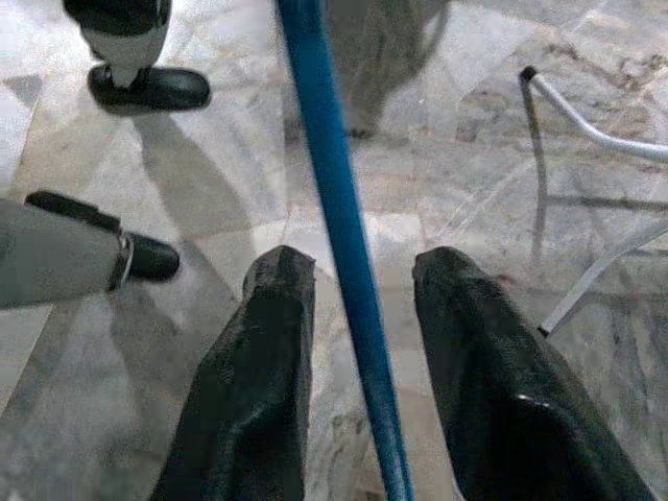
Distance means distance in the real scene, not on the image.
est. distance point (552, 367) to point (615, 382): 112 cm
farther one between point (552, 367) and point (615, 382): point (615, 382)
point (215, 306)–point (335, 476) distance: 39 cm
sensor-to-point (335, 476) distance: 77 cm
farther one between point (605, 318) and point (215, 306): point (605, 318)
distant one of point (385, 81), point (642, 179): point (642, 179)
